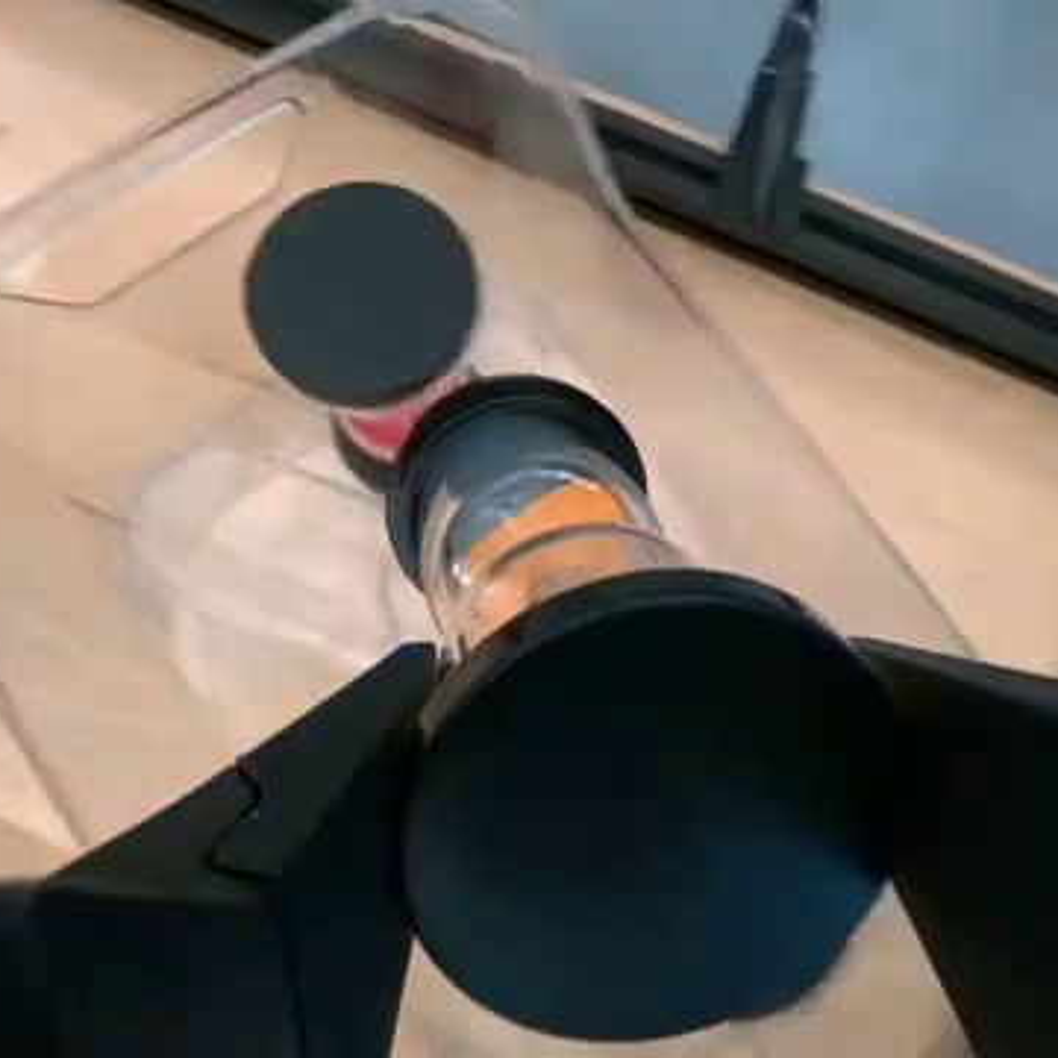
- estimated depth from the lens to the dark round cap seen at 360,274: 18.8 cm
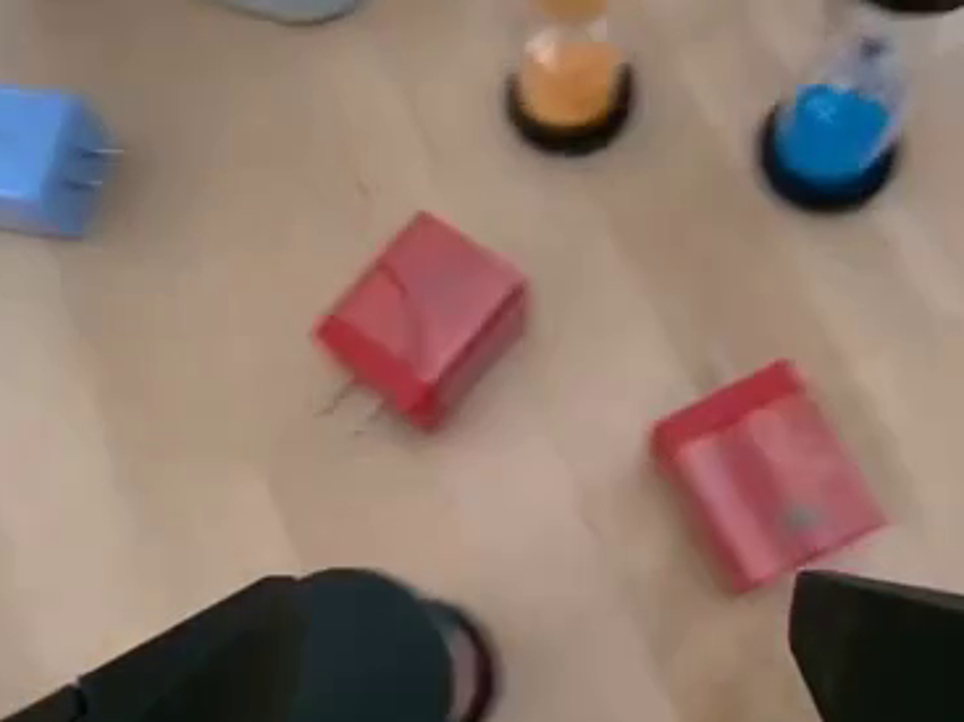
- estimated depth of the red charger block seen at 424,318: 26.6 cm
